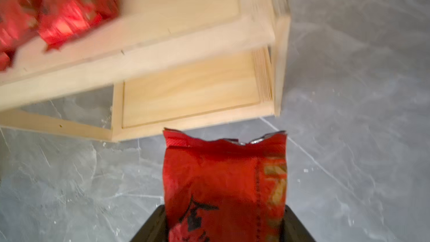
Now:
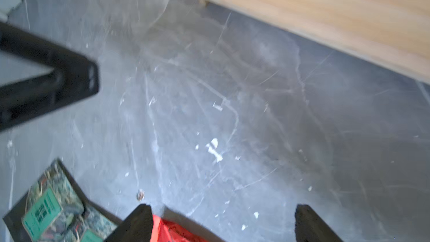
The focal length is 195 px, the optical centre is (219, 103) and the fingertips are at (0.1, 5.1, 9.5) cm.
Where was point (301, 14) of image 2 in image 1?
[173, 120]
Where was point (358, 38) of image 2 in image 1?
[209, 114]
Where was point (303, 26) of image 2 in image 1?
[177, 127]
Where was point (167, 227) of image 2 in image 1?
out of view
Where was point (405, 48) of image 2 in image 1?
[233, 106]
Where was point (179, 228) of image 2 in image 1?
out of view
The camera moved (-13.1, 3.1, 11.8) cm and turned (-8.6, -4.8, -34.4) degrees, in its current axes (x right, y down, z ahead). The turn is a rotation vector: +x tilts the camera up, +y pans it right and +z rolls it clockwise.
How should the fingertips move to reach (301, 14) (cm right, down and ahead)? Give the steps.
Match in image 1: (173, 120)
Lens distortion: small
Corrected for the turn = (173, 120) rotated by (8.6, 4.8, 34.4) degrees = (196, 68)
Disparity in x = 196 - 301 = -105 px
Pixels from centre = 196 - 219 = -23 px
Depth = (focal length × move right - pixels from centre × move ahead) / disparity = (195 × (-13.1) - (-23) × 11.8) / (-105) = (-2554.5 - (-271.4)) / (-105) = -2283.1 / (-105) = 21.7 cm
Right of the camera ≈ 9.1 cm
Down from the camera ≈ -9.3 cm
Offset = (right, down, depth) - fingertips = (9.1, -9.3, 21.7) - (0.1, 5.1, 9.5) = (9.0, -14.4, 12.2) cm
Would closing now pinch that exact spot? no
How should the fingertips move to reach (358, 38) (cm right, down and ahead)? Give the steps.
Match in image 1: (209, 114)
Lens distortion: small
Corrected for the turn = (209, 114) rotated by (8.6, 4.8, 34.4) degrees = (228, 84)
Disparity in x = 228 - 358 = -130 px
Pixels from centre = 228 - 219 = 9 px
Depth = (focal length × move right - pixels from centre × move ahead) / disparity = (195 × (-13.1) - 9 × 11.8) / (-130) = (-2554.5 - 106.2) / (-130) = -2660.7 / (-130) = 20.5 cm
Right of the camera ≈ 14.6 cm
Down from the camera ≈ -6.4 cm
Offset = (right, down, depth) - fingertips = (14.6, -6.4, 20.5) - (0.1, 5.1, 9.5) = (14.5, -11.5, 11.0) cm
Would closing now pinch that exact spot? no
